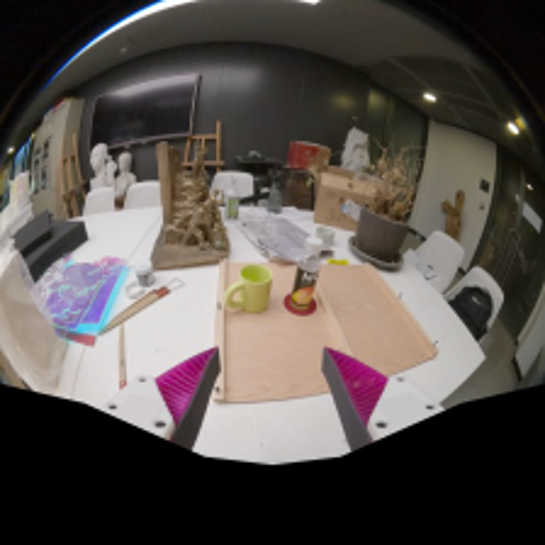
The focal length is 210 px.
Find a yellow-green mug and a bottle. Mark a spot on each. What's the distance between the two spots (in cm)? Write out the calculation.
Yellow-green mug: pixel (254, 285), depth ≈ 46.4 cm
Bottle: pixel (307, 268), depth ≈ 48.7 cm
Gap across the image ≈ 12.7 cm
Depth gap = 48.7 - 46.4 = 2.3 cm
Straight-line distance = sqrt(gap across the image^2 + depth gap^2) = sqrt(12.7^2 + 2.3^2) = 12.9 cm
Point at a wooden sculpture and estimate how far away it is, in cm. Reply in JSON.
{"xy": [193, 232], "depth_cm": 65.6}
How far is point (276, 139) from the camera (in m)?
2.240
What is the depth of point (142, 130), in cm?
166.9
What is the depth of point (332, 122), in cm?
221.3
